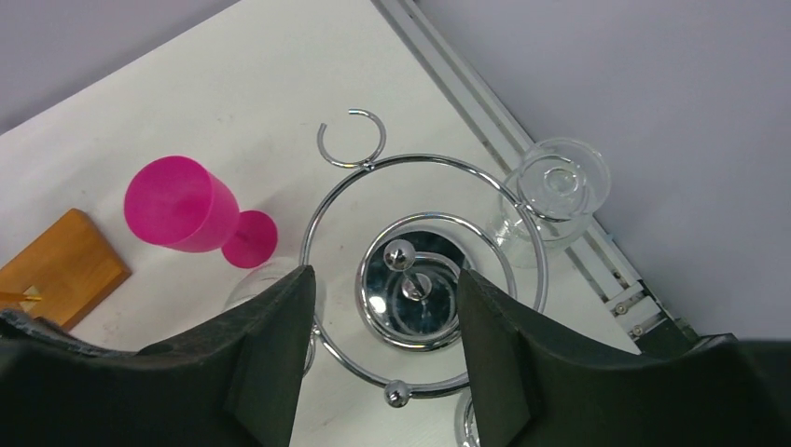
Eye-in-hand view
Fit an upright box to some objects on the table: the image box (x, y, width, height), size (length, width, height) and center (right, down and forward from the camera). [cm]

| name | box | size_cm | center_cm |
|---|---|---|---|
| pink plastic goblet | [124, 156, 153, 112] | [8.5, 8.1, 16.6] | [-19.2, -0.1, 42.8] |

